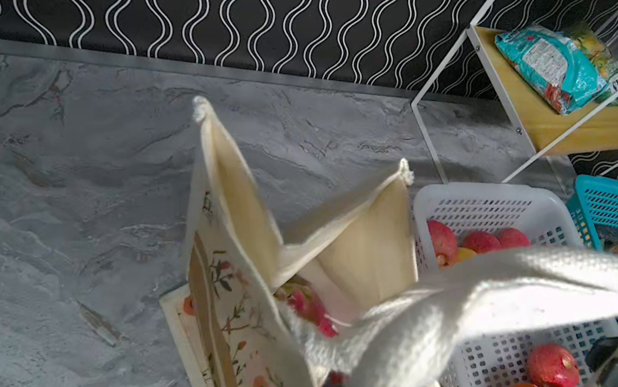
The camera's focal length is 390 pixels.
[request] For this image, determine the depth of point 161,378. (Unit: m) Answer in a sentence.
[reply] The range from the camera to point 161,378 is 0.383m.
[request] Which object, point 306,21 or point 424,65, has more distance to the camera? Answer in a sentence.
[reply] Of point 306,21 and point 424,65, the one sitting further away is point 424,65.
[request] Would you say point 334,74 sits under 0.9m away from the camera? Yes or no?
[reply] Yes
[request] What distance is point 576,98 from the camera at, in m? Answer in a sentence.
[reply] The camera is separated from point 576,98 by 0.489m.
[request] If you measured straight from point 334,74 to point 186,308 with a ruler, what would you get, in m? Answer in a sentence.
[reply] Measured in 3D, the distance from point 334,74 to point 186,308 is 0.405m.
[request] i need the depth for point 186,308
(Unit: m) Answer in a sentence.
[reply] The depth of point 186,308 is 0.418m.
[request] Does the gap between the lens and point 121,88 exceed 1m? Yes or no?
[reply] No
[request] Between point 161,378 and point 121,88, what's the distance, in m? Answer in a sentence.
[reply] The direct distance between point 161,378 and point 121,88 works out to 0.324m.
